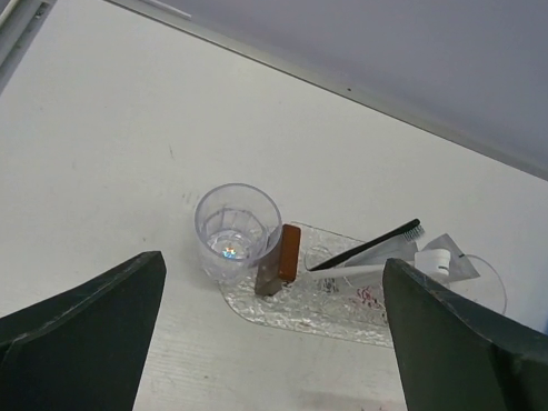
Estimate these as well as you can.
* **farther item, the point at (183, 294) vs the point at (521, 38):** point at (521, 38)
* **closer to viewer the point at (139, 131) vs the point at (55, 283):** point at (55, 283)
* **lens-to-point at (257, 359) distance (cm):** 46
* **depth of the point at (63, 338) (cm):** 9
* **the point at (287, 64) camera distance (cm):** 66
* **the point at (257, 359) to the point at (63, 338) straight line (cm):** 40
